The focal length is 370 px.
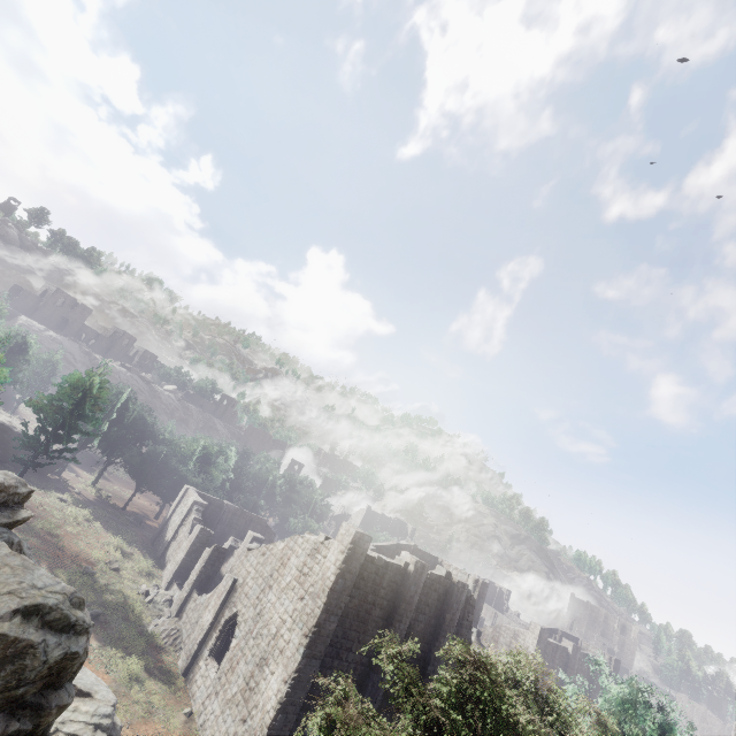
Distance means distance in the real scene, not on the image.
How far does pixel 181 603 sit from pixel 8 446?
76.1 feet

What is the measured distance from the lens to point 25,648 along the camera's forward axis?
229 inches

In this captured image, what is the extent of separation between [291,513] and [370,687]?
56.2 metres

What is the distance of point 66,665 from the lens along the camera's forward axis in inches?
258

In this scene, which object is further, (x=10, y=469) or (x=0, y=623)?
(x=10, y=469)

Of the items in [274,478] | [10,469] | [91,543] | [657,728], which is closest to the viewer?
[657,728]

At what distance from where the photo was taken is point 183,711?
20312mm

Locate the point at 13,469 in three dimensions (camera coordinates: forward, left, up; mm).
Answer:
(34625, 33381, -9576)

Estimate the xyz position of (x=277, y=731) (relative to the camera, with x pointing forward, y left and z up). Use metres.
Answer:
(16.58, 4.07, -16.40)

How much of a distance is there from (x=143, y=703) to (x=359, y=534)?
1425 cm

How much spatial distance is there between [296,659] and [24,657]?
14880 mm

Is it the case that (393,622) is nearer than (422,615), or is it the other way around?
(393,622)

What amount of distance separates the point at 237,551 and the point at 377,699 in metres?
21.5

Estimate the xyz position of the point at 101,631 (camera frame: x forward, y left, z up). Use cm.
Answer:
(2225, 1610, -1596)

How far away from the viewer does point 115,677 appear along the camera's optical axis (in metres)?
19.7

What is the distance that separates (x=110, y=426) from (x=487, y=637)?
170ft

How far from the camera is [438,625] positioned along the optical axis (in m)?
22.8

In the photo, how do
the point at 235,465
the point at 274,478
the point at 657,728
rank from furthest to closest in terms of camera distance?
the point at 274,478
the point at 235,465
the point at 657,728

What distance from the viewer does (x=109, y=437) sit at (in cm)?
4528

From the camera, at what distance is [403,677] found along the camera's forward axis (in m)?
11.2

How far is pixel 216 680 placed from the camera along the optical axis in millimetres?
20922

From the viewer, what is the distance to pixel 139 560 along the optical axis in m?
33.3

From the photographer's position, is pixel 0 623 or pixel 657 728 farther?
pixel 657 728
